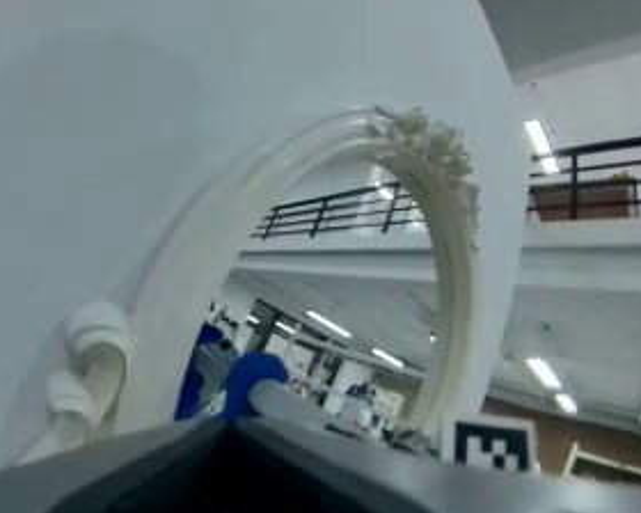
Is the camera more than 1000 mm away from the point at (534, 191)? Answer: yes
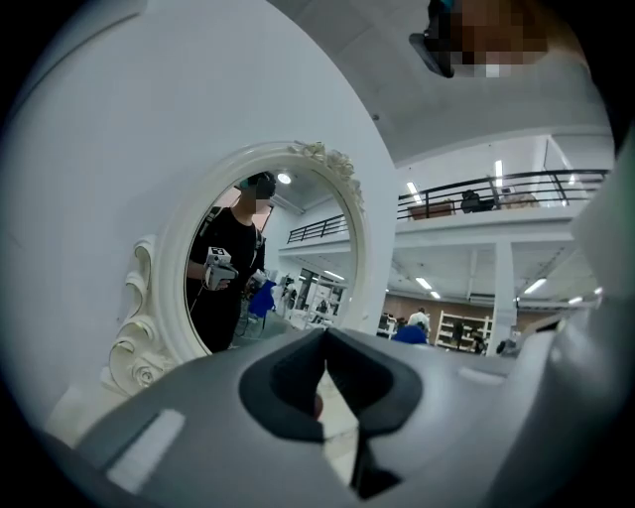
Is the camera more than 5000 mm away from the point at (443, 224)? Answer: no
